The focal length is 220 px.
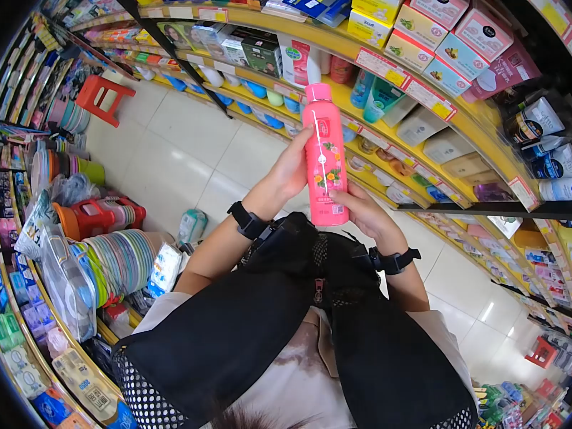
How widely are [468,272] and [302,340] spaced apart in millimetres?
1580

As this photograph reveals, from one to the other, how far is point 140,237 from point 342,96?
3.733 ft

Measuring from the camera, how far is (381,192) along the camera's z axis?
43.34 inches

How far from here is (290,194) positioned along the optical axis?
0.323 metres

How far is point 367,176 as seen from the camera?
1079 millimetres

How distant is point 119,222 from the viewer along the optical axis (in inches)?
44.05

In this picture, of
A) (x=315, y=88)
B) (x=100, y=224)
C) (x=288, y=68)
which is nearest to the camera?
(x=315, y=88)

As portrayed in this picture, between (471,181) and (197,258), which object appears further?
(471,181)

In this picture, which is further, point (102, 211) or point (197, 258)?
point (102, 211)

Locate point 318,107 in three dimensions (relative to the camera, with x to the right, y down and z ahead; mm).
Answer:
(47, -163, 303)

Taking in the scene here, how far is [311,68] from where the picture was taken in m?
0.459

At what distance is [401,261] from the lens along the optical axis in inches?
11.86

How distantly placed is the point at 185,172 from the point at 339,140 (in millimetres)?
1305

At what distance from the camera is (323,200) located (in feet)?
1.027

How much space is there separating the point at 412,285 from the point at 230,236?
0.295 m

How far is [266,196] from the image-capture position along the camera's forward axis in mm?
308

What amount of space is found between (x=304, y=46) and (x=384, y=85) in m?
0.184

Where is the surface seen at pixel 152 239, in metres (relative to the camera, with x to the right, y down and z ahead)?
(-0.922, 0.173, 1.305)

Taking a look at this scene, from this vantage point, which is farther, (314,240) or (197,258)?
(314,240)

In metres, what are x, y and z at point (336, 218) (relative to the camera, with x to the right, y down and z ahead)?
(0.073, 0.006, 0.318)

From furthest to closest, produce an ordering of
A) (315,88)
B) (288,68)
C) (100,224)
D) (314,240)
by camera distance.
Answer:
(100,224) → (288,68) → (314,240) → (315,88)

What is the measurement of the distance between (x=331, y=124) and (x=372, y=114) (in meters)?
0.246

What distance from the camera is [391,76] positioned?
0.903ft
